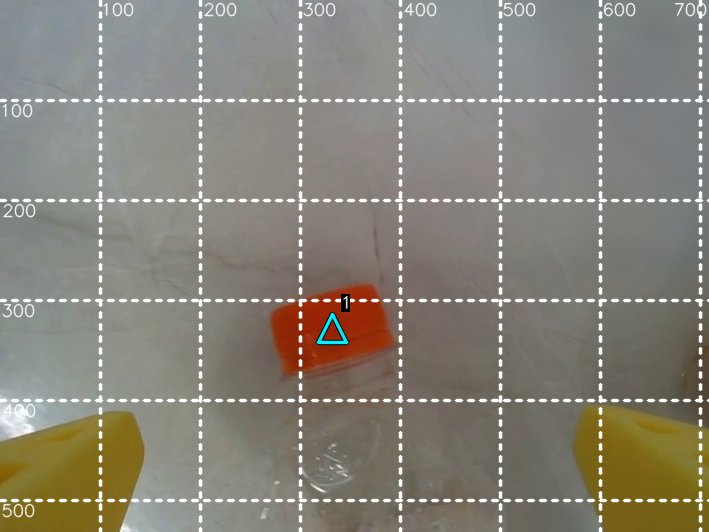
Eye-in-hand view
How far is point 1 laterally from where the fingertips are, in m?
Left: 0.005 meters
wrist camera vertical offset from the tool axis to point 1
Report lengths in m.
Up: 0.014 meters
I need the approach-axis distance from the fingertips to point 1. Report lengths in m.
0.018 meters
